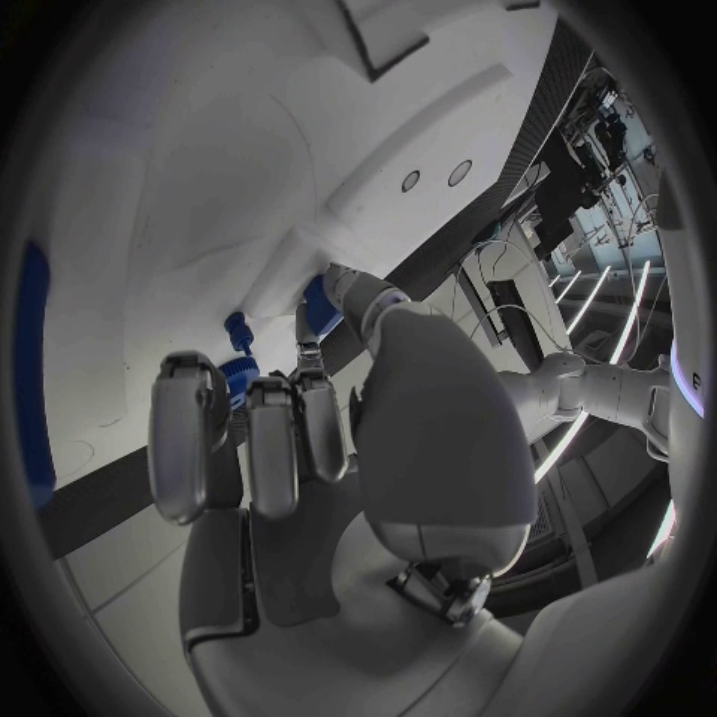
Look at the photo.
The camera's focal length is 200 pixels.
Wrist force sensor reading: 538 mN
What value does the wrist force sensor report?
The wrist force sensor reports 538 mN.
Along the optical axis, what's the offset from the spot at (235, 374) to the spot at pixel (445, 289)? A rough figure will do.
About 47 inches further away.
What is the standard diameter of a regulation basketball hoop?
A regulation basketball hoop has an inner diameter of 18 inches, or about 46 centimetres.
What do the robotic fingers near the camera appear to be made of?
The fingers appear to be made of metal and hard plastic.
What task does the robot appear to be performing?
Handling small blue parts
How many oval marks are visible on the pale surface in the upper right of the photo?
There are two oval marks on the pale surface.
